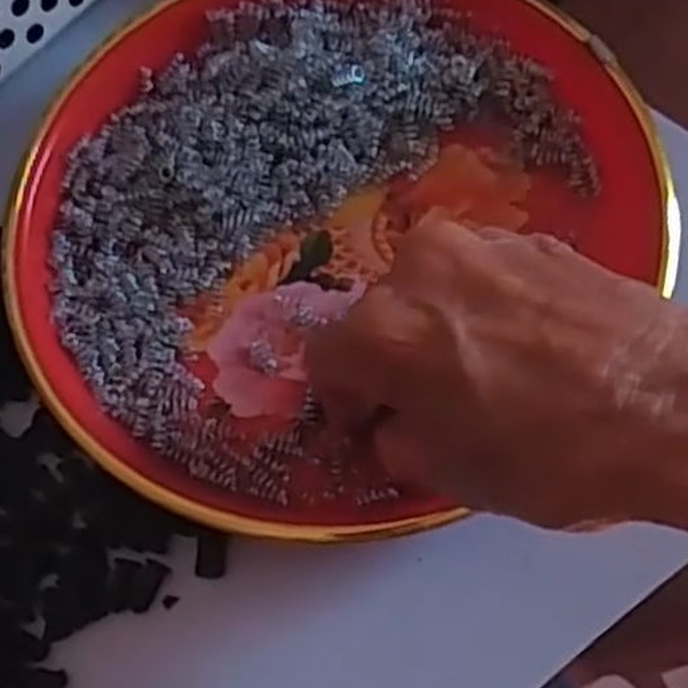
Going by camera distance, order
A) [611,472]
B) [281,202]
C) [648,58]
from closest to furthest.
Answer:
[611,472] < [281,202] < [648,58]

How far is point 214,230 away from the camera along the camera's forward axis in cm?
34.0

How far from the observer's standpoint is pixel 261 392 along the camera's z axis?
1.061ft

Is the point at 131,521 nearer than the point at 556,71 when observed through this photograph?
Yes

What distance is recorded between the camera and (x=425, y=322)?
0.227 m

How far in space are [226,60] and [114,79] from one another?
0.042 metres

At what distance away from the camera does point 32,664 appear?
29.5 centimetres

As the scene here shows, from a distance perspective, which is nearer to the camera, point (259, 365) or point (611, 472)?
point (611, 472)

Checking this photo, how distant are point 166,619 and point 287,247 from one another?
135 millimetres

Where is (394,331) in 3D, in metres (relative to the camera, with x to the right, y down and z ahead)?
(0.012, -0.003, 0.228)

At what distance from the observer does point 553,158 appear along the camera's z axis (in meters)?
0.346

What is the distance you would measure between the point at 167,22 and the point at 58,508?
18.2 centimetres

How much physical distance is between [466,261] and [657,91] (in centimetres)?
160.5

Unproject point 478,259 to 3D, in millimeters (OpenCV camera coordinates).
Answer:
(33, -21, 236)

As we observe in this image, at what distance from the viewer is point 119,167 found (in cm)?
34.9

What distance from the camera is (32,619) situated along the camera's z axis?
30.2 centimetres

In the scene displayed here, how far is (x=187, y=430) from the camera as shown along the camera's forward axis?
0.316 m

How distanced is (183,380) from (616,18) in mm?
1469

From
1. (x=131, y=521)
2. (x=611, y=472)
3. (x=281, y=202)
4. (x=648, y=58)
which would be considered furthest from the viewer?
(x=648, y=58)

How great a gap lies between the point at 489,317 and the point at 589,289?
0.087 ft

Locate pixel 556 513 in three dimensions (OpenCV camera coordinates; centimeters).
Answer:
(5.0, 4.0, 21.8)

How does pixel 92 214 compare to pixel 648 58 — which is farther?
pixel 648 58

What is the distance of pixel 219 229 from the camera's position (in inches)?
13.40
